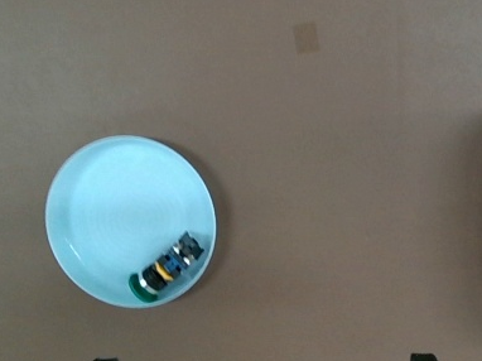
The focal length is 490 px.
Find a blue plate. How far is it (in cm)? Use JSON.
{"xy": [125, 196], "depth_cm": 53.1}
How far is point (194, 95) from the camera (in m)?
0.516
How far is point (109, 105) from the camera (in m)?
0.522
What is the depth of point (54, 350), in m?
0.561
